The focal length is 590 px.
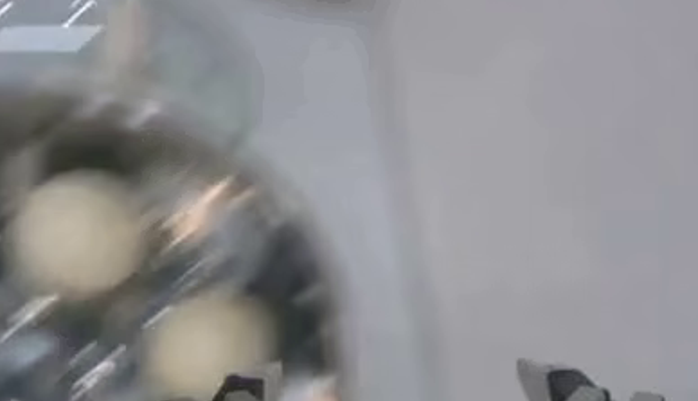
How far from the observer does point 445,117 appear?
0.681 metres

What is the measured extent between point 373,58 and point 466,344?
43.4 centimetres

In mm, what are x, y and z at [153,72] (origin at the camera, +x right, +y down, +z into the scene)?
(-208, -135, 653)

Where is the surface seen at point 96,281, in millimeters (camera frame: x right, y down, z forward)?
(-147, 48, 348)

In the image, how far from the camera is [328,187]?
0.687 m

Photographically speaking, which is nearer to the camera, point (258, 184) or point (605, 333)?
point (258, 184)

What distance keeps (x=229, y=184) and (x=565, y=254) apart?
0.280m

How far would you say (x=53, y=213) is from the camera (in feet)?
1.129

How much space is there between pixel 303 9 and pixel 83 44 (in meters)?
0.298

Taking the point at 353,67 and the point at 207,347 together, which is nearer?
the point at 207,347

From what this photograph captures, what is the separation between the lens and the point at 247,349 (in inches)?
13.80

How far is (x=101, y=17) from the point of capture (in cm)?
64.7

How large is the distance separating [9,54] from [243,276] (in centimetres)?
38.6

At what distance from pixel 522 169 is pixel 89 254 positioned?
14.92 inches

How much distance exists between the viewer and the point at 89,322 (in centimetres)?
36.3

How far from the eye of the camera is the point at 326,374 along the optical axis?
34.2 centimetres

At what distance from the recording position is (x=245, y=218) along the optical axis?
40.5cm

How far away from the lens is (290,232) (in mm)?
388

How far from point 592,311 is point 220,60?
1.613 feet

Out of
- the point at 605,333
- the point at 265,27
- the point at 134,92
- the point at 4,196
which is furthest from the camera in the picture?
the point at 265,27

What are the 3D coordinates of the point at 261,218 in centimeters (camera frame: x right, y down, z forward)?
(-5.8, 1.3, 40.0)

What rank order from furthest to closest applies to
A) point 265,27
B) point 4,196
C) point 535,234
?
point 265,27, point 535,234, point 4,196

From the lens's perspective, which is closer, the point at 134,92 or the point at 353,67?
the point at 134,92
